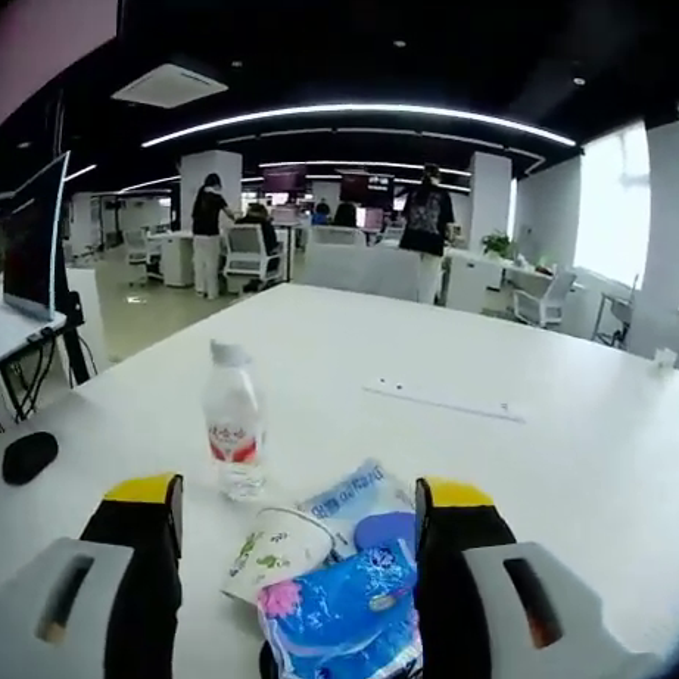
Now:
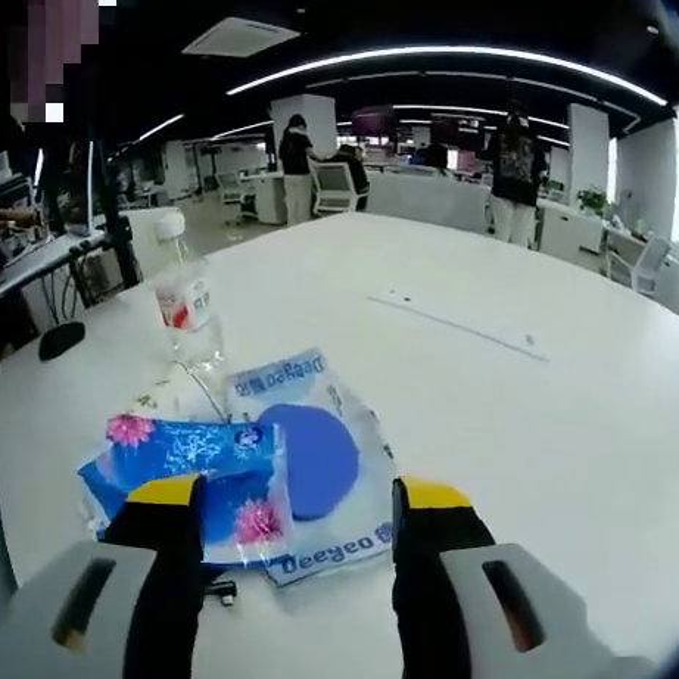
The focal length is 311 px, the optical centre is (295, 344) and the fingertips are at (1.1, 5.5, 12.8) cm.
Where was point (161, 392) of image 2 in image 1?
[282, 547]
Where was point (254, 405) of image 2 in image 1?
[340, 525]
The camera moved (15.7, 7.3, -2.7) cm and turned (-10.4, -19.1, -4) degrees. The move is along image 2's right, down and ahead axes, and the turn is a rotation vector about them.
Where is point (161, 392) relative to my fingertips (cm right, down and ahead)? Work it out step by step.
Match in image 1: (282, 547)
Lens distortion: large, but it mostly cancels out here
Corrected for the turn = (282, 547) rotated by (10.4, 19.1, 4) degrees = (373, 481)
Shift in x = 373 − 161 = 212 px
Pixels from centre = 373 − 295 = 78 px
Depth = (focal length × move right − pixels from centre × move ahead) / shift = (311 × 15.7 − 78 × (-2.7)) / 212 = (4882.7 − (-210.6)) / 212 = 5093.3 / 212 = 24.0 cm
Right of the camera ≈ -11.2 cm
Down from the camera ≈ 4.0 cm
From the fingertips = (right, down, depth) − fingertips = (-11.2, 4.0, 24.0) − (1.1, 5.5, 12.8) = (-12.3, -1.5, 11.2) cm
Would the fingertips close on that exact spot? no
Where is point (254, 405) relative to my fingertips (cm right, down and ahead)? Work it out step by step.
Match in image 1: (340, 525)
Lens distortion: large, but it mostly cancels out here
Corrected for the turn = (340, 525) rotated by (10.4, 19.1, 4) degrees = (435, 476)
Shift in x = 435 − 254 = 181 px
Pixels from centre = 435 − 295 = 140 px
Depth = (focal length × move right − pixels from centre × move ahead) / shift = (311 × 15.7 − 140 × (-2.7)) / 181 = (4882.7 − (-378)) / 181 = 5260.7 / 181 = 29.1 cm
Right of the camera ≈ -3.9 cm
Down from the camera ≈ 5.9 cm
From the fingertips = (right, down, depth) − fingertips = (-3.9, 5.9, 29.1) − (1.1, 5.5, 12.8) = (-5.0, 0.4, 16.3) cm
Would the fingertips close on that exact spot? no
